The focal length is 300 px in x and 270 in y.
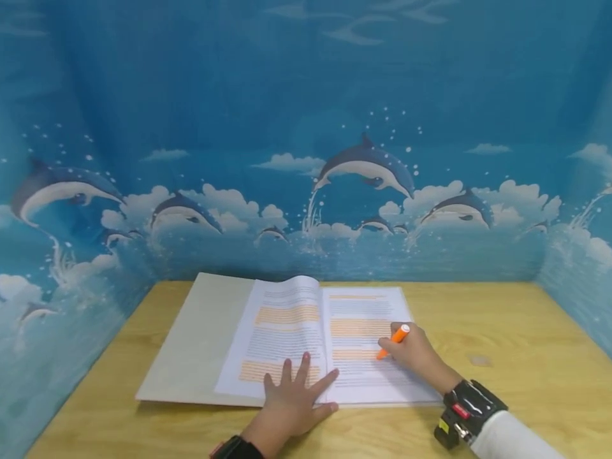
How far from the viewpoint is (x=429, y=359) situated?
0.460 meters

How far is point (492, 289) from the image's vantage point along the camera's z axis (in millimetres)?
748

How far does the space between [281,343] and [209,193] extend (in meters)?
0.361

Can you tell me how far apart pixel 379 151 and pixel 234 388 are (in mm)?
520

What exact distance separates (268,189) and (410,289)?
1.470 feet

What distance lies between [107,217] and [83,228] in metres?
0.058

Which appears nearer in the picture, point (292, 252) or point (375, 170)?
point (375, 170)

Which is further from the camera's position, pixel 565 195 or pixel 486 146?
pixel 565 195

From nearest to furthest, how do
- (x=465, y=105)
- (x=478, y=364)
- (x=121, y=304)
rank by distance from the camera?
(x=465, y=105) < (x=478, y=364) < (x=121, y=304)

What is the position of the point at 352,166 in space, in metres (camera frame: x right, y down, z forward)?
(0.088, -0.131, 0.563)

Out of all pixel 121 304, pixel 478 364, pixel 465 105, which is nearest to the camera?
pixel 465 105

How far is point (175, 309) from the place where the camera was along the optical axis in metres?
0.722

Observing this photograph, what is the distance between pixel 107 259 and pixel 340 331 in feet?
1.609

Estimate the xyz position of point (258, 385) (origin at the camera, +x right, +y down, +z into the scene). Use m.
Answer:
(-0.081, 0.300, 0.530)

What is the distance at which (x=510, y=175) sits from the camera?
556mm

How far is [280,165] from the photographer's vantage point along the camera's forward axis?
0.565 meters

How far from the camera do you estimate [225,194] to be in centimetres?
61.9

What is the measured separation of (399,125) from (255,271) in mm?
497

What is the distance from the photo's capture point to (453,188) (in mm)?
581

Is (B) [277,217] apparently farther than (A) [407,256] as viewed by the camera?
No

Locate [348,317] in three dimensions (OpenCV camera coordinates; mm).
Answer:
(95, 219, 671)

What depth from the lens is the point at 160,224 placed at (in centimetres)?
68.3

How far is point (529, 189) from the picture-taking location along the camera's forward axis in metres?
0.576
